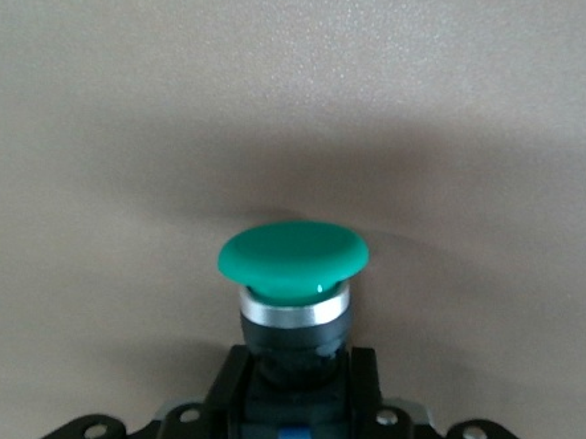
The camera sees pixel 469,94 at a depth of 14 cm.
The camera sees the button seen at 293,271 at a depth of 12 cm.
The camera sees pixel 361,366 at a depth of 14 cm.
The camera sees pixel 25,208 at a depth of 17 cm.
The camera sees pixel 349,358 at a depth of 15 cm.
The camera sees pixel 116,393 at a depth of 18 cm.
